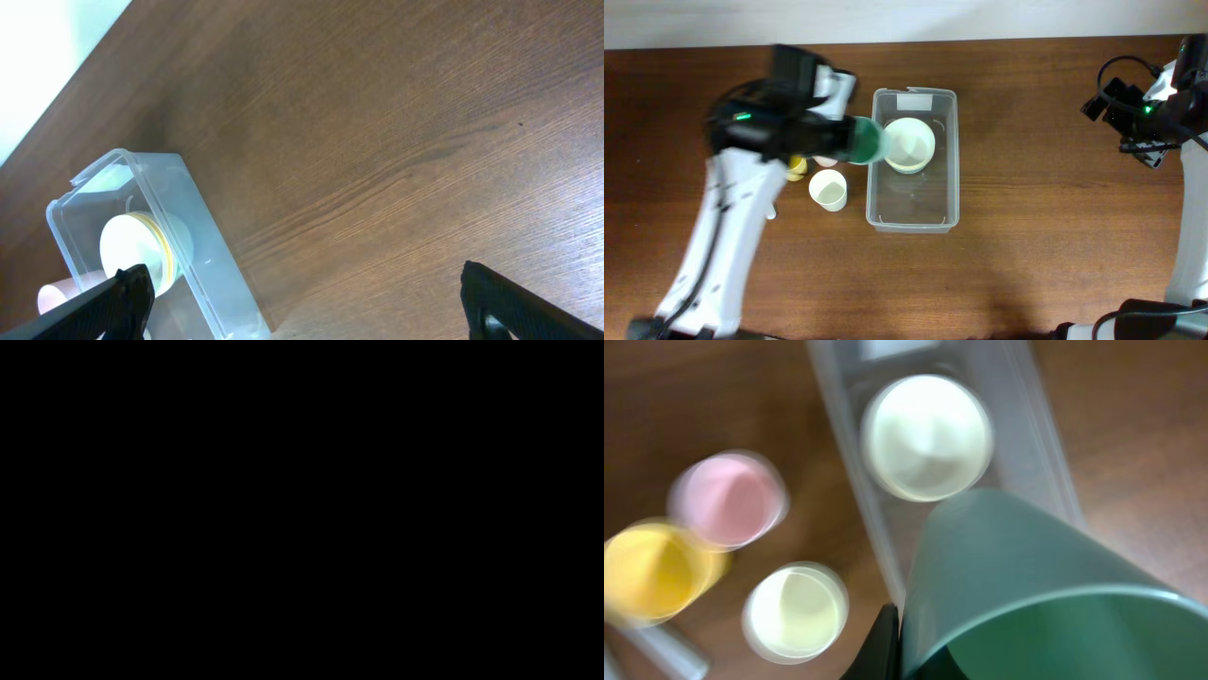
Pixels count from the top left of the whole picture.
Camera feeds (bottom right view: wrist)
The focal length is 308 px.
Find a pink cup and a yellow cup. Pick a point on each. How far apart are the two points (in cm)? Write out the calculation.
Pink cup: at (730, 500), depth ≈ 26.7 cm
Yellow cup: at (646, 571), depth ≈ 25.8 cm
Difference in the image plane ≈ 9.0 cm
Depth difference = 26.7 - 25.8 = 0.9 cm
Distance = sqrt(difference in the image plane^2 + depth difference^2) = sqrt(9.0^2 + 0.9^2) = 9.0 cm
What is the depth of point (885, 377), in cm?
36.0
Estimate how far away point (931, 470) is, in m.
0.335
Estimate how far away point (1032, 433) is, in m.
0.389
